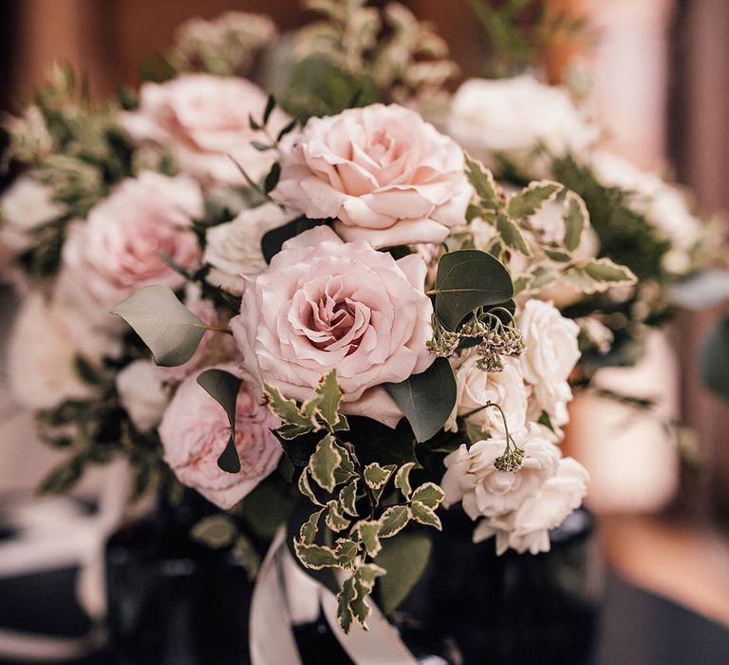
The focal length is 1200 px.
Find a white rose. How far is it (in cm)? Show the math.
Pixel: (517, 121)
Edge pixels: (451, 113), (597, 130)
Apparent size = sqrt((597 - 451)**2 + (130 - 113)**2) = 147 px
Actual size ~ 9.2 cm
Distance from the camera = focal length * actual size / apparent size = 1200 * 9.2 / 147 = 75.1 cm
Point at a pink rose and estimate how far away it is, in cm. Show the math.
Pixel: (337, 321)
Edge pixels: (242, 302), (426, 338)
Apparent size = sqrt((426 - 242)**2 + (338 - 302)**2) = 187 px
Actual size ~ 8.0 cm
Distance from the camera = focal length * actual size / apparent size = 1200 * 8.0 / 187 = 51.3 cm
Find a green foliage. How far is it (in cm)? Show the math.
Pixel: (352, 494)
Edge pixels: (322, 378), (364, 623)
Apparent size = sqrt((364 - 322)**2 + (623 - 378)**2) = 249 px
Actual size ~ 10.7 cm
Distance from the camera = focal length * actual size / apparent size = 1200 * 10.7 / 249 = 51.6 cm
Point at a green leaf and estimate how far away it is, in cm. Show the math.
Pixel: (227, 401)
Edge pixels: (217, 370), (233, 472)
Apparent size = sqrt((233 - 217)**2 + (472 - 370)**2) = 103 px
Actual size ~ 4.7 cm
Distance from the camera = focal length * actual size / apparent size = 1200 * 4.7 / 103 = 54.8 cm
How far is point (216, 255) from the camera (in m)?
0.575
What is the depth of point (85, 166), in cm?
73.7
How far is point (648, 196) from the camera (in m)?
0.741
